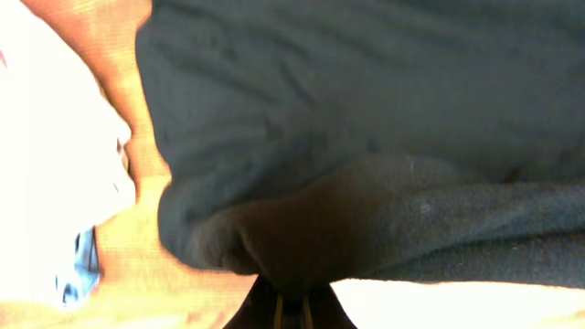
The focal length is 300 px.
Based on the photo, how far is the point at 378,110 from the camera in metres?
0.30

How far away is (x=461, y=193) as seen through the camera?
10.57 inches

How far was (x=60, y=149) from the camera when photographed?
0.28m

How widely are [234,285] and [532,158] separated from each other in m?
0.33

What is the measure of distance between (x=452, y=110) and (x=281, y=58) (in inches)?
7.03

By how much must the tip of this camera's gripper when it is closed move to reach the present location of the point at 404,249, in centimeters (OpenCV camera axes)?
(9.8, 3.9, 16.4)

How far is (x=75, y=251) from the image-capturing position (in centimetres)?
32.6

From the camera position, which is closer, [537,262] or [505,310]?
[537,262]

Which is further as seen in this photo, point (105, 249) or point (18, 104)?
point (105, 249)

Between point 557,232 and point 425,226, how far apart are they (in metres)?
0.12

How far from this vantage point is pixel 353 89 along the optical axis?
300mm

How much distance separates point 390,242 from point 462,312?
5.33 inches

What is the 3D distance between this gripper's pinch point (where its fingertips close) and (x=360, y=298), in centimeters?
25.4

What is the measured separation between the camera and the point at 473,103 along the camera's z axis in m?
0.29

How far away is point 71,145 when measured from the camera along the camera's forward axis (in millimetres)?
288

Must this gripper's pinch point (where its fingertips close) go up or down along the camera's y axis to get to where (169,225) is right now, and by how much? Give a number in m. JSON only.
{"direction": "down", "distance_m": 0.029}

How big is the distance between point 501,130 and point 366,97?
0.14 m

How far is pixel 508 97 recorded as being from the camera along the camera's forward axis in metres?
0.29

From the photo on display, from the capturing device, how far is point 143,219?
34.2cm

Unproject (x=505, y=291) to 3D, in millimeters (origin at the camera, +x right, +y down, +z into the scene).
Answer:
(218, 129, 301)

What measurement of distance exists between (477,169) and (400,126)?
85mm

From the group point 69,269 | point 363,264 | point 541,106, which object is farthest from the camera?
point 69,269

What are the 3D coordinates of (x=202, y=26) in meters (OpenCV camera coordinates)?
(-0.096, -0.148, 0.312)

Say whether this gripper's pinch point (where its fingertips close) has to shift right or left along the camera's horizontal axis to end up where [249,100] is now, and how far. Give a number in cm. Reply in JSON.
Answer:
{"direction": "left", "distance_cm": 4.5}

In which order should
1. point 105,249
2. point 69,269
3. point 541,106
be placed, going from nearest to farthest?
point 541,106
point 69,269
point 105,249

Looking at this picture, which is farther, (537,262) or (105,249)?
(105,249)

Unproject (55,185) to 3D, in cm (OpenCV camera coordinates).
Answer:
(-23.3, 1.9, 28.8)
